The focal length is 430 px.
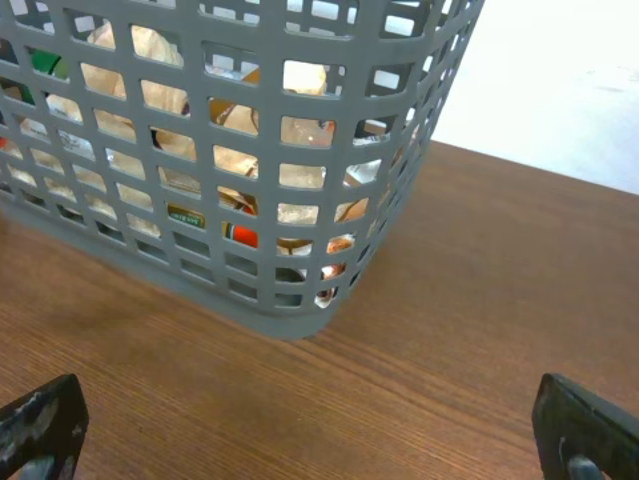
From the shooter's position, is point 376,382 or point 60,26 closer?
point 60,26

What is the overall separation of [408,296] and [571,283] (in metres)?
0.161

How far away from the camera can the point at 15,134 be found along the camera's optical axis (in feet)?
0.860

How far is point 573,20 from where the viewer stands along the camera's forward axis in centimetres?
47.0

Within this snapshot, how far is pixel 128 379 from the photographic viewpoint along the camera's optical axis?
0.887 ft

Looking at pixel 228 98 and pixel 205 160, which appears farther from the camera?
pixel 205 160

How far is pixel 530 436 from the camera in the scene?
0.885ft

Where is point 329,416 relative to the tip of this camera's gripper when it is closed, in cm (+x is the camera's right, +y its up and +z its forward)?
(0.7, -7.4, 17.1)

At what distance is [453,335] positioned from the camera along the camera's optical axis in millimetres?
330

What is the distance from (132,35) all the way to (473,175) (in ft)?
1.484

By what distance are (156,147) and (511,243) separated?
0.355 meters

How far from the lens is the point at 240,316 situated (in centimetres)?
30.6

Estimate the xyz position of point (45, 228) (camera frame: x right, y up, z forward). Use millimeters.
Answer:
(-226, 9, 352)

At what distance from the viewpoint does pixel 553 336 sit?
34.0 cm

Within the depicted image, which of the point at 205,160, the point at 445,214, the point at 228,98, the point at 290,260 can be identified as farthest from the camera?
the point at 445,214

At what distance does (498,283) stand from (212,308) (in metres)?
0.246

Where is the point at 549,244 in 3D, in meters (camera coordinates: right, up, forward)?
(0.233, -0.005, 0.438)

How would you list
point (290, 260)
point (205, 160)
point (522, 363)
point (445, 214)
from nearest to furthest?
point (205, 160)
point (290, 260)
point (522, 363)
point (445, 214)

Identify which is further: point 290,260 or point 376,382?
point 376,382

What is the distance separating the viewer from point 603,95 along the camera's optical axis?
19.69 inches

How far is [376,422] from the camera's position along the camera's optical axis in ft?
0.873

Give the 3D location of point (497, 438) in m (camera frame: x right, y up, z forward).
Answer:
(0.110, -0.122, 0.266)

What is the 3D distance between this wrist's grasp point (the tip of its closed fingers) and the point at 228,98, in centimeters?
12.8

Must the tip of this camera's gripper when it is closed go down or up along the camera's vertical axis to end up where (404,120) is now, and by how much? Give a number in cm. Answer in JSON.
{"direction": "up", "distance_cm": 8.8}

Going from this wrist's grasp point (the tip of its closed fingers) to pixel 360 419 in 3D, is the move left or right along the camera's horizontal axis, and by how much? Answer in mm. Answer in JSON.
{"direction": "right", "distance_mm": 26}

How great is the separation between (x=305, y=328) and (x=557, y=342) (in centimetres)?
19.7

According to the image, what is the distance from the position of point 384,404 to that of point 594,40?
0.460 meters
